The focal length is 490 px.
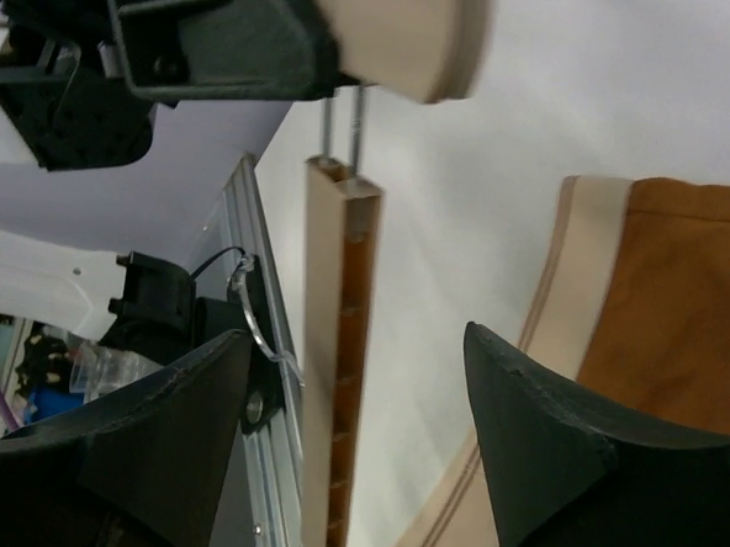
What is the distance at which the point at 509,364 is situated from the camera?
0.106 m

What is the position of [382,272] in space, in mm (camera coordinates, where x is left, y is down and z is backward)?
(-14, 0, -375)

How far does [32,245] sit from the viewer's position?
1.250 feet

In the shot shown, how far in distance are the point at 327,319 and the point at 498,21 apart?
0.291m

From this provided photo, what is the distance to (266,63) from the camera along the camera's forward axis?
11.2 centimetres

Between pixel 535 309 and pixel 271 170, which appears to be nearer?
pixel 535 309

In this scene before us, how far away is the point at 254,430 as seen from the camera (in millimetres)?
465

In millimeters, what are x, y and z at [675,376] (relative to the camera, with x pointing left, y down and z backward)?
(-126, 42, -194)

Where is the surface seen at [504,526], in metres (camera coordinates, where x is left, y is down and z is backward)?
(-0.030, 0.054, -0.102)

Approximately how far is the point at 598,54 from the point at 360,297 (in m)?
0.221

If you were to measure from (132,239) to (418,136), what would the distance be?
55.4 cm

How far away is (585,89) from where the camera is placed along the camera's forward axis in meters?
0.266

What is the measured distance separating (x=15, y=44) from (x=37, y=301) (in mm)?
213

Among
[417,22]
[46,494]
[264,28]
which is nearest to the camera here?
[46,494]

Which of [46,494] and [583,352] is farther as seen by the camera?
[583,352]

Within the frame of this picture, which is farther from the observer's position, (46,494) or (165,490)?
(165,490)

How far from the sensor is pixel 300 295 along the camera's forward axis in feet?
1.553

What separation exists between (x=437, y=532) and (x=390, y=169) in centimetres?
26.6

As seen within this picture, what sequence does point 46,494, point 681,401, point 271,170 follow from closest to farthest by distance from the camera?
1. point 46,494
2. point 681,401
3. point 271,170

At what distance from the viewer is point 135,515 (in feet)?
0.250

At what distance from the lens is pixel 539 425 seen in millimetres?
80

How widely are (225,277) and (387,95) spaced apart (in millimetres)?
329

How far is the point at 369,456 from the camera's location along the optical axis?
1.105 feet
